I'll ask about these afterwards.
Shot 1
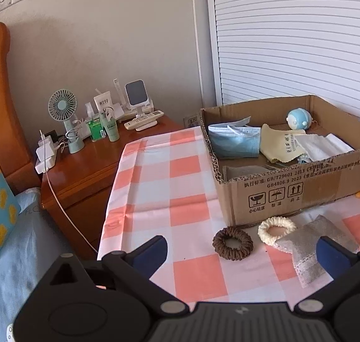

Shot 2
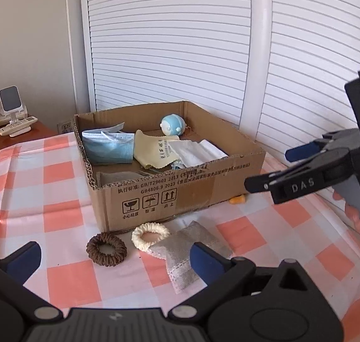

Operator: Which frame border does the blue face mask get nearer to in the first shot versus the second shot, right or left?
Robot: Right.
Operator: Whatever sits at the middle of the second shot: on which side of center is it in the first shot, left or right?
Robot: Right.
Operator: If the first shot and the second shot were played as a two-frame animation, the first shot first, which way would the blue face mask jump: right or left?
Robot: Left.
